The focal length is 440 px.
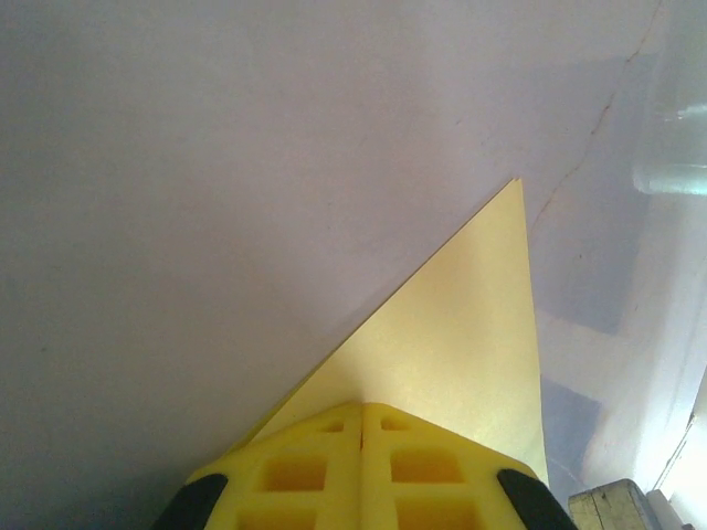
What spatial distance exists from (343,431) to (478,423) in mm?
77

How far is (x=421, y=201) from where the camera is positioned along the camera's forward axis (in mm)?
90

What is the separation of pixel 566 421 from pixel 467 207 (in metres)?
0.151

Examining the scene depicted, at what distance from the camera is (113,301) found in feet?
0.179

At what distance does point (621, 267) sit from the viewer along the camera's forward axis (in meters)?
0.198

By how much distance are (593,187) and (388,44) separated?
0.364 ft

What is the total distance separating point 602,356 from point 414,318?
164 mm

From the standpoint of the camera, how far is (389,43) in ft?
0.240

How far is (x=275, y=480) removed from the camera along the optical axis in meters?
0.071

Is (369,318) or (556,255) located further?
(556,255)

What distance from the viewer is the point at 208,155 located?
58 millimetres

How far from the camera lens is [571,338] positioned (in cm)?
17.7

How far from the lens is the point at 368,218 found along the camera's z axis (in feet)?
0.265

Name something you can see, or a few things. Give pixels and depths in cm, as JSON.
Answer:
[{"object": "thin yellow folded paper sheet", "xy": [464, 353], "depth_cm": 11.9}]

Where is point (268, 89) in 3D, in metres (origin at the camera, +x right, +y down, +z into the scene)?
(-0.012, -0.025, 0.061)

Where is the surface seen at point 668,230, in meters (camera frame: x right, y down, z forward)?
(0.176, -0.019, 0.240)

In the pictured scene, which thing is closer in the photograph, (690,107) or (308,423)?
(308,423)

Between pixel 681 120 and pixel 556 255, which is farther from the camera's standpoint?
pixel 681 120
